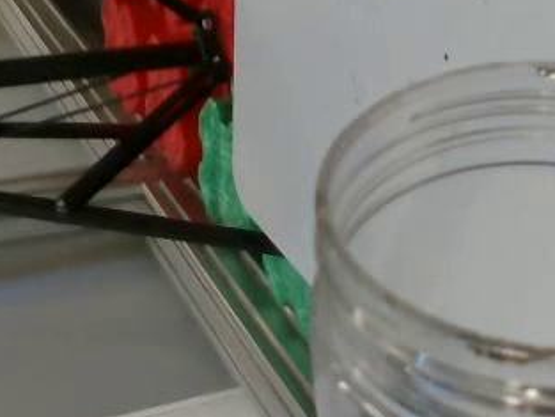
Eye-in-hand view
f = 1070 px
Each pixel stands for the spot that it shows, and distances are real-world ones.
Measured point to point, the point at column 238, row 375 and the point at column 428, row 47 are 41.9 centimeters apart.
The z-distance from the camera to the point at column 27, row 93 is 132.9 centimeters.
The point at column 428, row 47 is at a depth of 50.4 centimeters.
The point at column 158, row 23 and the point at column 4, row 32 sit about 63.1 centimeters from each other.
